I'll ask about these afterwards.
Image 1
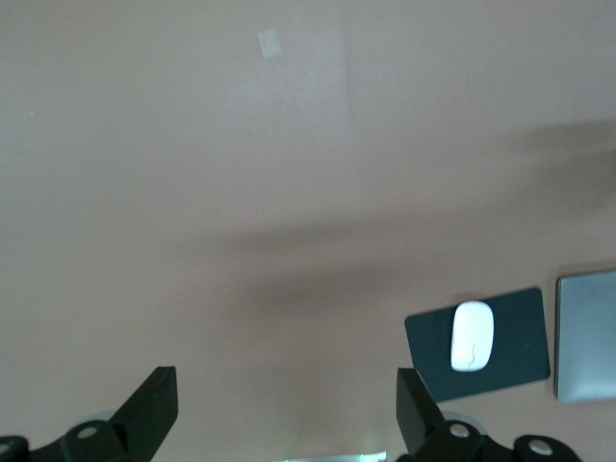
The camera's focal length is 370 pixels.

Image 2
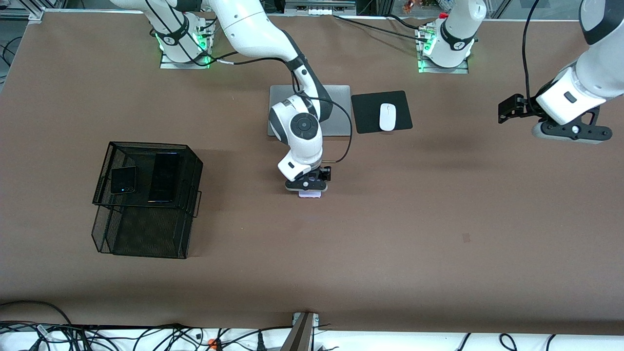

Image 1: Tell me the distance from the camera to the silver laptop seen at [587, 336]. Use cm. 55.7
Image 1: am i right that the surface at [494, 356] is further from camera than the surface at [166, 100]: yes
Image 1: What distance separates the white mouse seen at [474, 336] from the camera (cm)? 54.7
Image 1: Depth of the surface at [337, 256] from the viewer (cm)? 53.6
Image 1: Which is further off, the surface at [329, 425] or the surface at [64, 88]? surface at [329, 425]
